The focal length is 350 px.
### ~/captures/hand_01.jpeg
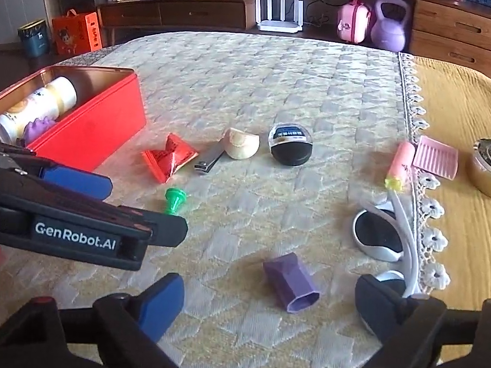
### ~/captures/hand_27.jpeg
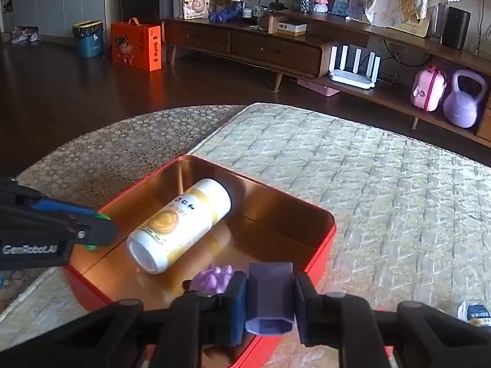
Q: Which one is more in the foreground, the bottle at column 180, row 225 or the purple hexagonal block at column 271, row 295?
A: The purple hexagonal block.
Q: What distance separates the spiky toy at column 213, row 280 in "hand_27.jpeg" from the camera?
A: 24.9 cm from the camera.
